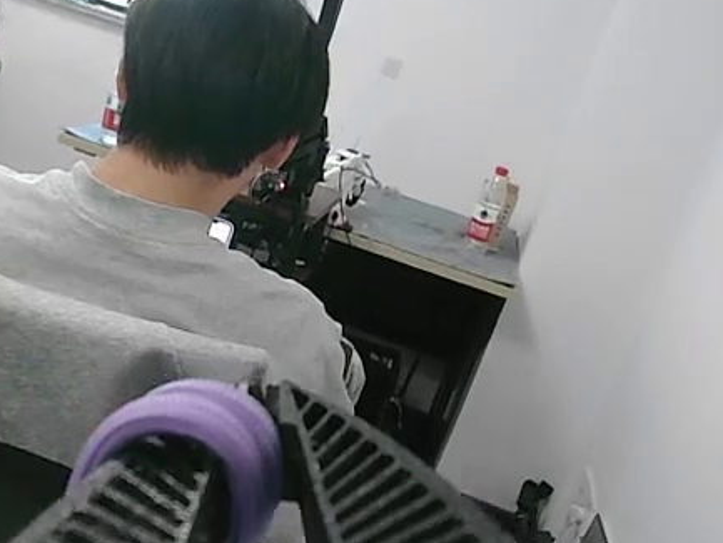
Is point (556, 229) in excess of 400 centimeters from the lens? no
